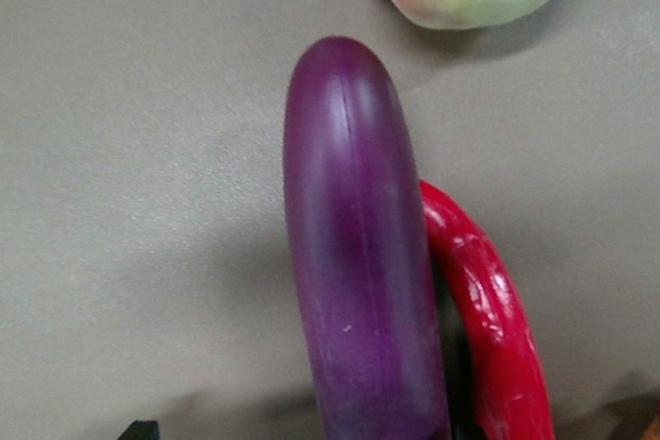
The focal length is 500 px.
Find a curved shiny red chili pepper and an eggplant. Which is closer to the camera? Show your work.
Curved shiny red chili pepper: pixel (511, 409), depth ≈ 15.6 cm
Eggplant: pixel (358, 244), depth ≈ 13.1 cm
Depths: 13.1 < 15.6
Closer to the camera: eggplant
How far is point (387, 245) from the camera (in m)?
0.13
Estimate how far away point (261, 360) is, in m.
0.18
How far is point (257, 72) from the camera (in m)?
0.17
